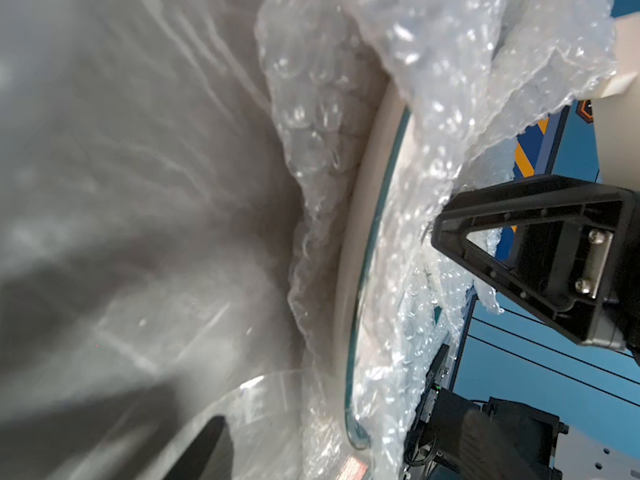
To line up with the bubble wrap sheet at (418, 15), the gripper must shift right.
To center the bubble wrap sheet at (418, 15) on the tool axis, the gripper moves 1 cm to the right and 8 cm up.
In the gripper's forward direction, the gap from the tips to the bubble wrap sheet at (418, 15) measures 2 cm.
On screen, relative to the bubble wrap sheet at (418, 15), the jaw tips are lower.
